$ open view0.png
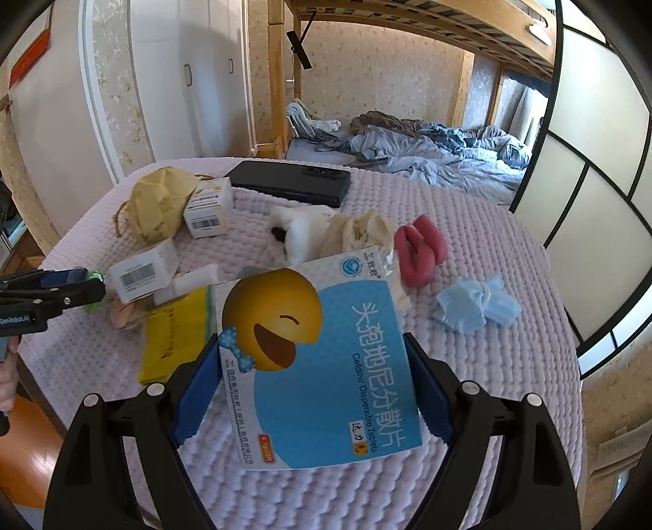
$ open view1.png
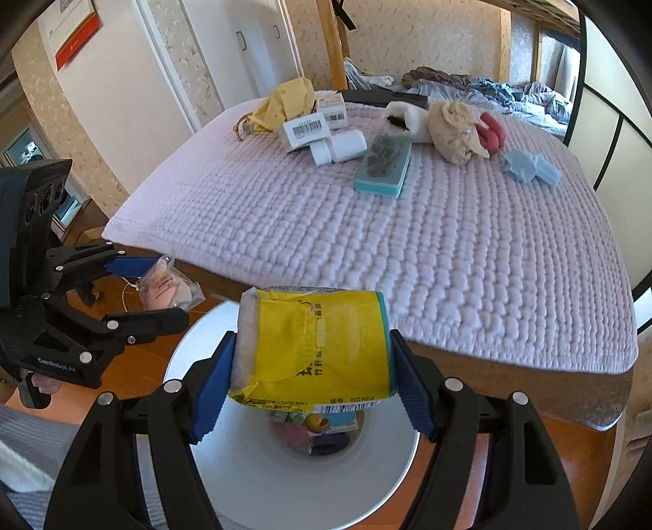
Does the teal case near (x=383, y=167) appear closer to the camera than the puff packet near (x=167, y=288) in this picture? No
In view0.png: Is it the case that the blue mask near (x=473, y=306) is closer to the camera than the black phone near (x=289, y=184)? Yes
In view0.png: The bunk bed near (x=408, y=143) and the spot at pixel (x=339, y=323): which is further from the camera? Farther: the bunk bed near (x=408, y=143)
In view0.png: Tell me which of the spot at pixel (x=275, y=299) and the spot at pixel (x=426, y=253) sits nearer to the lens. The spot at pixel (x=275, y=299) is nearer the lens.
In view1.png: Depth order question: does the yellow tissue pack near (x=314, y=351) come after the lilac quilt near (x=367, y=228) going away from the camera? No
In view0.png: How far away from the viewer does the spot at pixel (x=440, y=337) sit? 0.158 meters, roughly.
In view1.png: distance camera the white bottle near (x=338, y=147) About 0.221 meters.
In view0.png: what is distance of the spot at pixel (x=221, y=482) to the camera It's roughly 0.099 meters from the lens.
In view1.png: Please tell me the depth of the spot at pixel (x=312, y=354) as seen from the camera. The depth is 0.096 meters.
